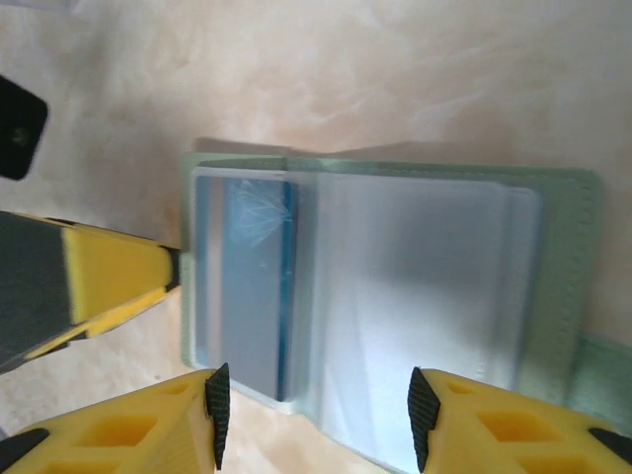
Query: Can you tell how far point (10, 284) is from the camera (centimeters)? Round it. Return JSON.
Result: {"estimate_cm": 13}
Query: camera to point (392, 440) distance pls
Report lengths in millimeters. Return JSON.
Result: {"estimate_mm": 127}
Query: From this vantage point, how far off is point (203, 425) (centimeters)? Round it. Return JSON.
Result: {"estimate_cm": 8}
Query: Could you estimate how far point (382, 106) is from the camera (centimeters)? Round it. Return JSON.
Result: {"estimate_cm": 13}
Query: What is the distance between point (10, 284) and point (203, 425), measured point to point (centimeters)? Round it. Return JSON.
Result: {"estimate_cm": 10}
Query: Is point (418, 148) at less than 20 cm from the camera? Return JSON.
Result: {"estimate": true}
